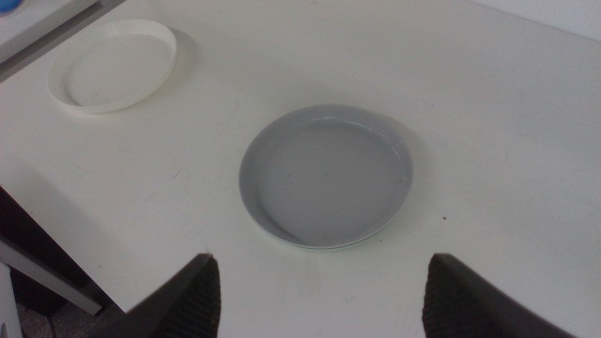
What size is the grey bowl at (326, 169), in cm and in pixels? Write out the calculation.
True size ≈ 17.8 cm
Edges: (239, 176), (411, 176)
Apparent size = 411 - 239 = 172 px
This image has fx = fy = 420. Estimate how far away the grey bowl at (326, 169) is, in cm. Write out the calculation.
Distance from the camera = focal length * true size / apparent size = 420 * 17.8 / 172 = 43.5 cm
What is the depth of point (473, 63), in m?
0.528
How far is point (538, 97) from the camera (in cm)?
48.4
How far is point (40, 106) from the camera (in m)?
0.591
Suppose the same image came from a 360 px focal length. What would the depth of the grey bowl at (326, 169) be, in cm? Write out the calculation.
Distance from the camera = focal length * true size / apparent size = 360 * 17.8 / 172 = 37.3 cm
